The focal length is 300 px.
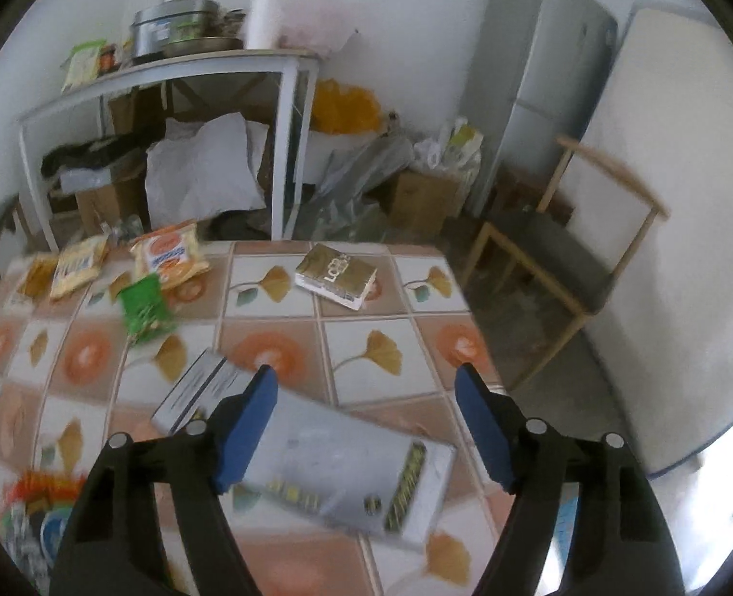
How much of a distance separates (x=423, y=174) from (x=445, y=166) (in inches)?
8.03

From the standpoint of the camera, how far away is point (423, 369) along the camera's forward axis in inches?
10.73

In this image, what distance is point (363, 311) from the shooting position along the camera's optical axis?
312 millimetres

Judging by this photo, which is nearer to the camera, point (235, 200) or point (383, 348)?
point (383, 348)

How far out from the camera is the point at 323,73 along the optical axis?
143.6cm

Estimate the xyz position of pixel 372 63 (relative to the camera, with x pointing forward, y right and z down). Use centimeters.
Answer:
(141.9, 3.6, -144.3)

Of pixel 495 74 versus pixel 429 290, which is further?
pixel 495 74

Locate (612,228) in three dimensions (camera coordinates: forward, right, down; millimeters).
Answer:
(960, 1093, -305)

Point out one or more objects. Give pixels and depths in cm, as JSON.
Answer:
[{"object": "wooden chair", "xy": [559, 257], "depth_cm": 66.7}, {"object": "gold pack", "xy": [337, 277], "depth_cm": 30.1}, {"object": "flat grey box", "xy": [337, 465], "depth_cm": 16.7}, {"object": "green packet", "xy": [144, 310], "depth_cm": 22.5}]

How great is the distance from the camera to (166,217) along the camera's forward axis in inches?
40.90

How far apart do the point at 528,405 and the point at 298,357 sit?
0.84 meters

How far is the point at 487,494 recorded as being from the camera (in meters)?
0.19

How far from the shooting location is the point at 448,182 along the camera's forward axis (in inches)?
49.13

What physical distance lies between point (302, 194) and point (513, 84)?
124.4 centimetres

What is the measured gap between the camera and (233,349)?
0.808ft

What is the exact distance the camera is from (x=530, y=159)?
1.32 meters

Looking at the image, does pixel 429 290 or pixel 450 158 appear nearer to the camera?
pixel 429 290

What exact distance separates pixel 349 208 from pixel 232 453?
3.357ft
